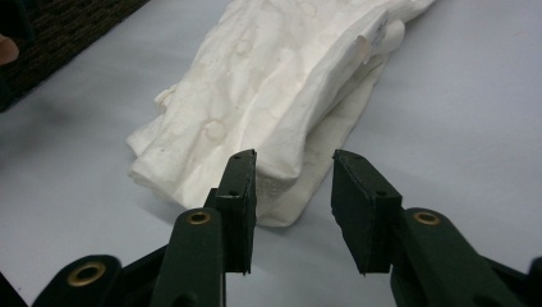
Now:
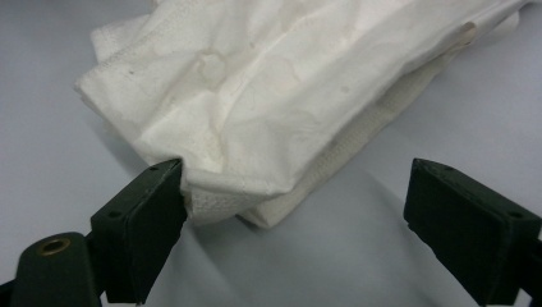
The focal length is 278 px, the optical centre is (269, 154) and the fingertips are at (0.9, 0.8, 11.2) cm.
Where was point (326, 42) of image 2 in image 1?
[287, 89]
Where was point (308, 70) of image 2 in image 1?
[281, 111]
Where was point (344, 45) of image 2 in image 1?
[300, 86]
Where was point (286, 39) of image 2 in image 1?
[259, 96]
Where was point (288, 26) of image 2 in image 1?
[257, 88]
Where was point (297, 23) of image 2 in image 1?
[263, 84]
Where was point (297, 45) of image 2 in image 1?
[268, 97]
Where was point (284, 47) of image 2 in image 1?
[260, 102]
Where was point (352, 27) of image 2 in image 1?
[302, 74]
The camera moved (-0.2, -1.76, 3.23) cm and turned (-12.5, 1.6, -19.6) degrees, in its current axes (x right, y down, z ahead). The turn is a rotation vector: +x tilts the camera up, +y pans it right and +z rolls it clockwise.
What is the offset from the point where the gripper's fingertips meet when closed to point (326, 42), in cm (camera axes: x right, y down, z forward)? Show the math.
Same point in image 1: (287, 89)
Lens distortion: small, but the point shifts too little to triangulate reliably
Depth by eye ≈ 10.9 cm
Right of the camera = (x - centre x) * depth / focal length = (326 - 269) * 10.9 / 278 = 2.2 cm
Down from the camera = (y - centre y) * depth / focal length = (42 - 154) * 10.9 / 278 = -4.4 cm
From the fingertips = (right, down, depth) - fingertips = (2.2, -4.4, 10.9) - (0.9, 0.8, 11.2) = (1.3, -5.2, -0.3) cm
Is that point where the fingertips would close? no
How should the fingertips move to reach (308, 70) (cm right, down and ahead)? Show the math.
Same point in image 1: (281, 111)
Lens distortion: small
Without the rotation = (281, 111) rotated by (12.5, -1.6, 19.6) degrees = (299, 53)
Disparity in y = 53 - 70 = -17 px
Pixels from centre = 53 - 154 = -101 px
Depth = (focal length * move down - pixels from centre * move ahead) / disparity = (278 * (-1.76) - (-101) * 3.23) / (-17) = (-489.28 - (-326.23)) / (-17) = -163.05 / (-17) = 9.6 cm
Right of the camera = (x - centre x) * depth / focal length = (308 - 269) * 9.6 / 278 = 1.3 cm
Down from the camera = (y - centre y) * depth / focal length = (70 - 154) * 9.6 / 278 = -2.9 cm
From the fingertips = (right, down, depth) - fingertips = (1.3, -2.9, 9.6) - (0.9, 0.8, 11.2) = (0.4, -3.7, -1.6) cm
Is that point where the fingertips would close? no
